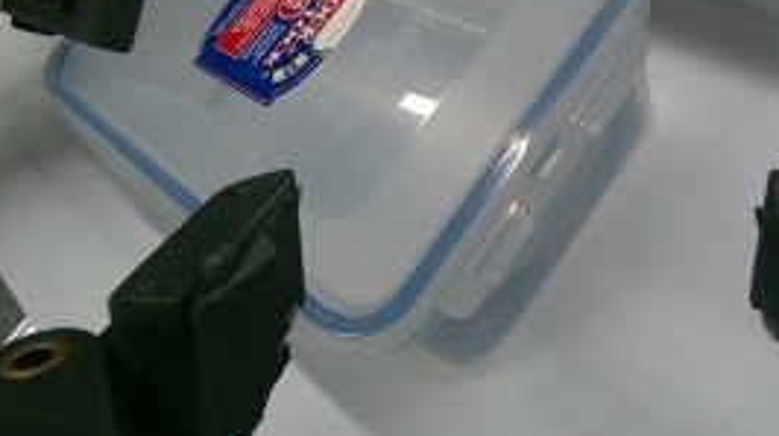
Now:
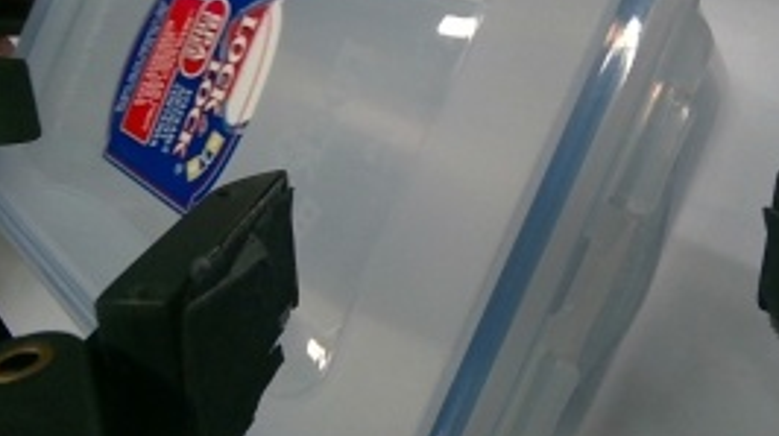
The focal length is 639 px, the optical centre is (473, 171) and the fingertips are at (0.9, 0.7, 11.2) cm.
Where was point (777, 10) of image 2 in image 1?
[690, 69]
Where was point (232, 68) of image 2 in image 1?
[324, 16]
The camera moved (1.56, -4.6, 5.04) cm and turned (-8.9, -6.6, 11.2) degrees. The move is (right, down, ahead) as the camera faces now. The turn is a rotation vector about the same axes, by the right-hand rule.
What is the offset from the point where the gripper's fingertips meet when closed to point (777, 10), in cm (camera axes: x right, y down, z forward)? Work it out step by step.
In image 1: (690, 69)
Lens distortion: small
With the camera's turn undone = (690, 69) rotated by (8.9, 6.6, -11.2) degrees = (750, -96)
Shift in y = -96 − 10 = -106 px
Pixels from centre = -96 − 171 = -267 px
Depth = (focal length × move down − pixels from centre × move ahead) / shift = (639 × (-4.6) − (-267) × 5.04) / (-106) = (-2939.4 − (-1345.68)) / (-106) = -1593.72 / (-106) = 15.0 cm
Right of the camera = (x − centre x) × depth / focal length = (777 − 473) × 15.0 / 639 = 7.1 cm
Down from the camera = (y − centre y) × depth / focal length = (10 − 171) × 15.0 / 639 = -3.8 cm
Offset = (right, down, depth) − fingertips = (7.1, -3.8, 15.0) − (0.9, 0.7, 11.2) = (6.2, -4.5, 3.8) cm
Would the fingertips close on that exact spot? no
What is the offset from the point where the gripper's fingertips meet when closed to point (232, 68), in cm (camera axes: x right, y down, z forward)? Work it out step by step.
In image 1: (324, 16)
Lens distortion: small
With the camera's turn undone = (324, 16) rotated by (8.9, 6.6, -11.2) degrees = (357, -62)
Shift in y = -62 − 68 = -130 px
Pixels from centre = -62 − 171 = -233 px
Depth = (focal length × move down − pixels from centre × move ahead) / shift = (639 × (-4.6) − (-233) × 5.04) / (-130) = (-2939.4 − (-1174.32)) / (-130) = -1765.08 / (-130) = 13.6 cm
Right of the camera = (x − centre x) × depth / focal length = (232 − 473) × 13.6 / 639 = -5.1 cm
Down from the camera = (y − centre y) × depth / focal length = (68 − 171) × 13.6 / 639 = -2.2 cm
Offset = (right, down, depth) − fingertips = (-5.1, -2.2, 13.6) − (0.9, 0.7, 11.2) = (-6.0, -2.9, 2.4) cm
Would the fingertips close on that exact spot? no
